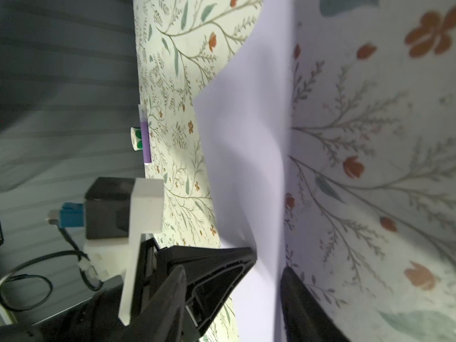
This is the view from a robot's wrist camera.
- what's the forward distance to the curled sheet at [242, 108] from the fingertips along the approach axis
In m, please. Roughly is fine.
- 0.12 m.
- Give the up/down error between the gripper's forward axis and the curled sheet at [242, 108], measured in the wrist camera view. In m, please. Roughly is fine.
- Up by 0.05 m.
